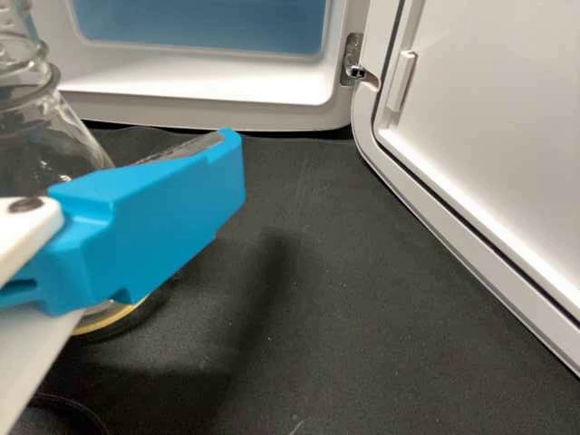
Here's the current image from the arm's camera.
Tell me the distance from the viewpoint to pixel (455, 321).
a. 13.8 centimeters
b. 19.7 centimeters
b

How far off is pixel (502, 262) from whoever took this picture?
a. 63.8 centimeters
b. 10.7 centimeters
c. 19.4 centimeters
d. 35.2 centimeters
c

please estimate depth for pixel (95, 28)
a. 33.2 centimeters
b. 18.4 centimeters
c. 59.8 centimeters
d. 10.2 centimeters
a

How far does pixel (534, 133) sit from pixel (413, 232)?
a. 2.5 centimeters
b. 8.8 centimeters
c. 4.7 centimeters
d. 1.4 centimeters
b

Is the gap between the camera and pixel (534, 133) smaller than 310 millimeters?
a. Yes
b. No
a

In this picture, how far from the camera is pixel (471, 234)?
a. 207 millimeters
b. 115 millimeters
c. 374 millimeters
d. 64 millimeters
a

